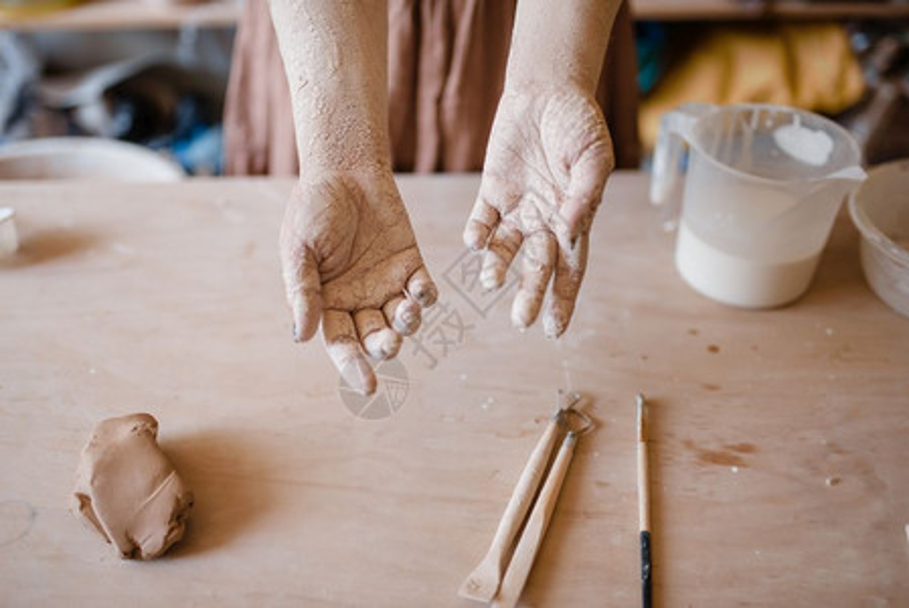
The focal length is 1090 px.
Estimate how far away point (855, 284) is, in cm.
88.6
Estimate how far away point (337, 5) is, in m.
0.826
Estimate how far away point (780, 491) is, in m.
0.733
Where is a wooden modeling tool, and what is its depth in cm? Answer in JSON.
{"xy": [513, 515], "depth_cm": 70.6}
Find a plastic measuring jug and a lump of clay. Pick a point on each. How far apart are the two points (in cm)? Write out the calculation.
Plastic measuring jug: pixel (754, 197), depth ≈ 81.7 cm
Lump of clay: pixel (130, 489), depth ≈ 69.3 cm
Difference in the image plane ≈ 47.2 cm
Depth difference = 81.7 - 69.3 = 12.4 cm
Total distance = sqrt(difference in the image plane^2 + depth difference^2) = sqrt(47.2^2 + 12.4^2) = 48.8 cm
